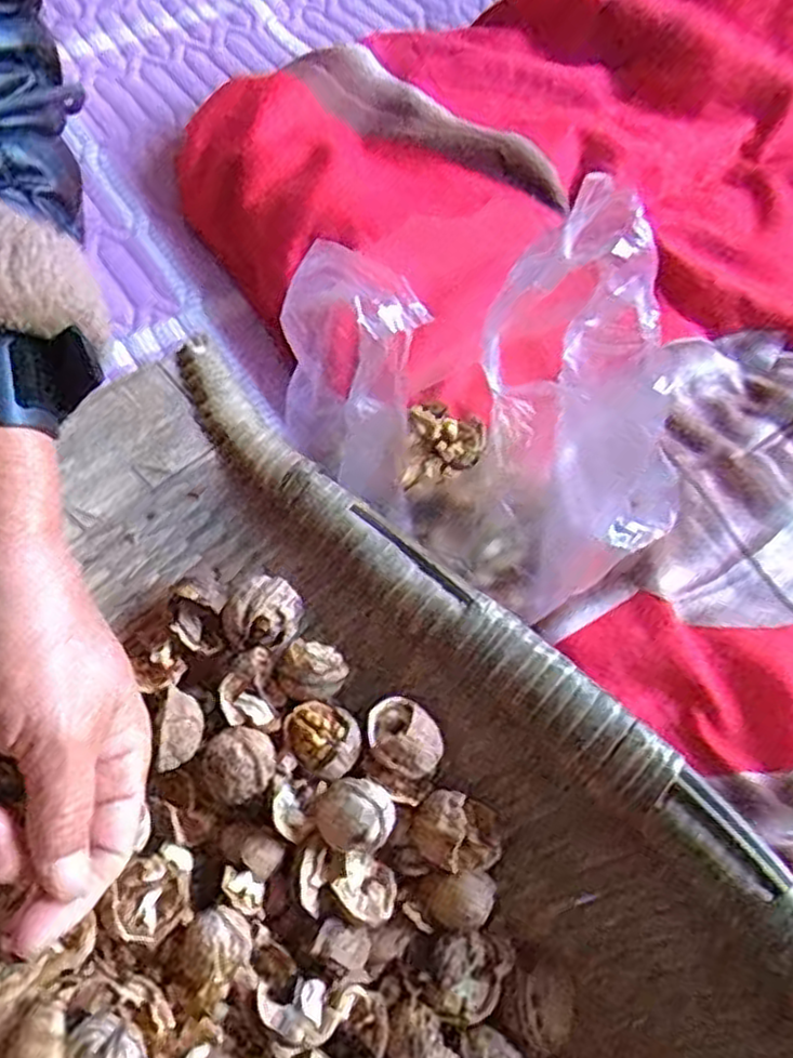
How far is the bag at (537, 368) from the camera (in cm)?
34.8
